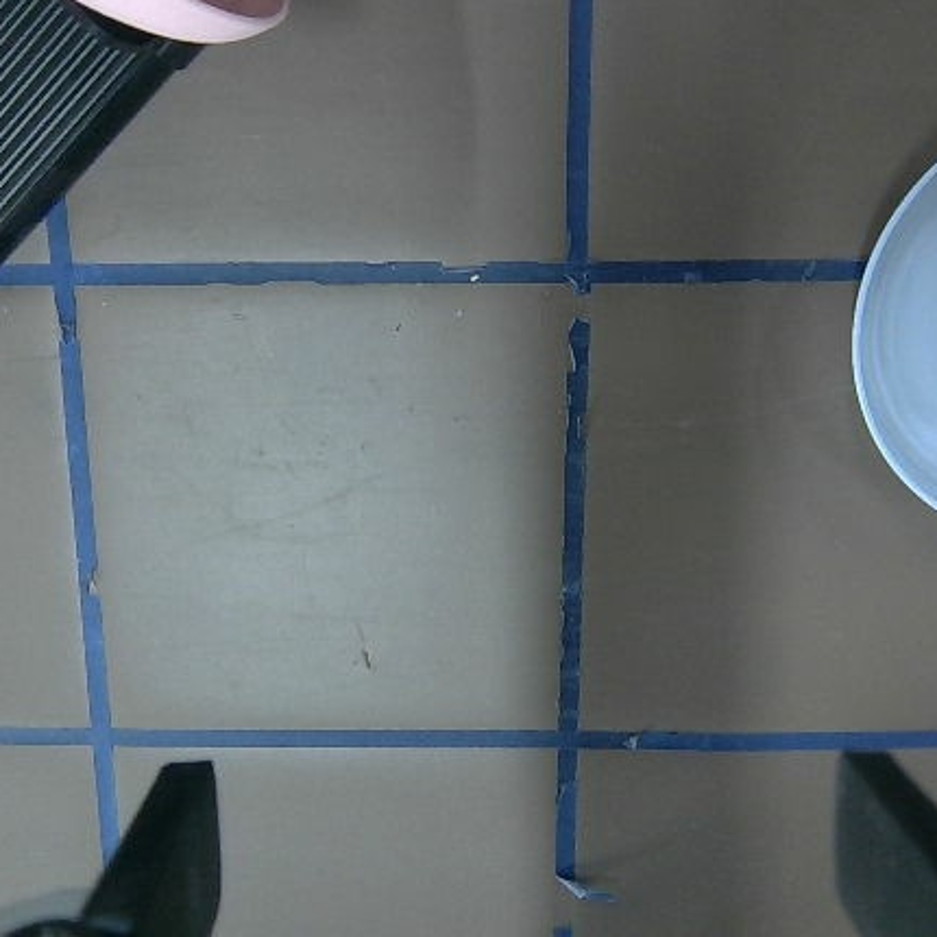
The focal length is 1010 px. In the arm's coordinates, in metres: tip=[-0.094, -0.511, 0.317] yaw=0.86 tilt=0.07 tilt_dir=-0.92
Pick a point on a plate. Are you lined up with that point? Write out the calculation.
Plate: pixel (905, 343)
Going straight down, the gripper lands at: (479, 413)
Offset right in the image ~ 0.197 m
Offset up in the image ~ 0.031 m
Image right, in the arm's axes = (cos(yaw), sin(yaw)) = (cos(0.86), sin(0.86)) = (0.652, 0.758)
Image up, in the arm's axes = (-sin(yaw), cos(yaw)) = (-0.758, 0.652)
Move = offset right * image right + offset up * image up = 0.197 * (0.652, 0.758) + 0.031 * (-0.758, 0.652) = (0.105, 0.170) m
Target = tip + move = (-0.094, -0.511) + (0.105, 0.170) = (0.011, -0.341) m
Length of the move = sqrt(0.105**2 + 0.170**2) = 0.200 m
Lined up (within 0.02 m)? 0.200 >= 0.02, so no
